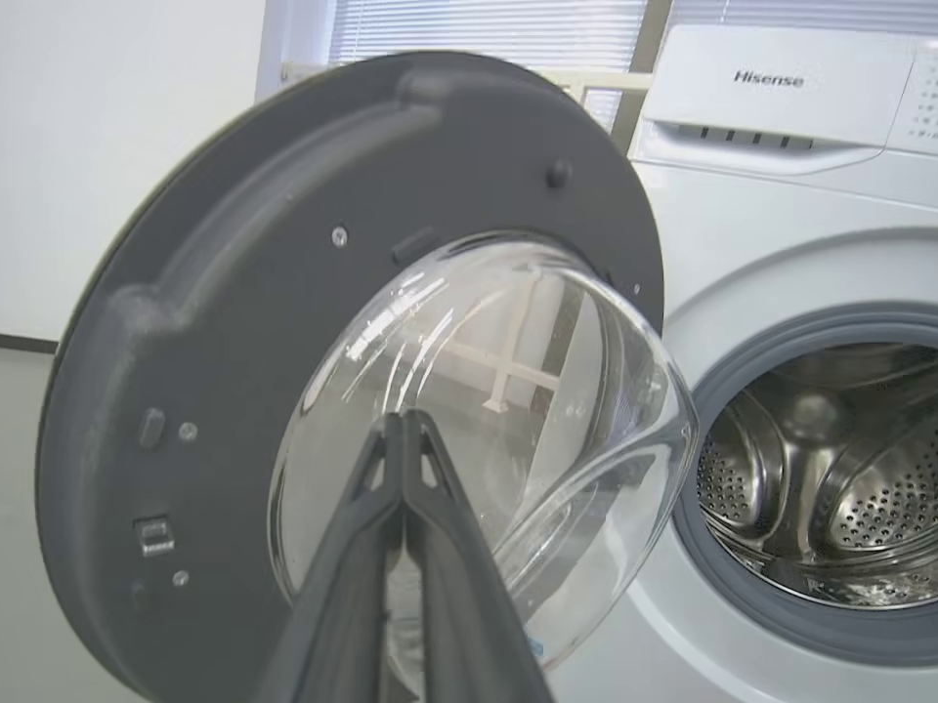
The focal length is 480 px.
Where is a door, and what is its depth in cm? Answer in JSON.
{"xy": [233, 342], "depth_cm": 17.6}
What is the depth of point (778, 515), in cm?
65.7
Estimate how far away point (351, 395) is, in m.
0.20
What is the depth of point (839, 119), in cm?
38.4
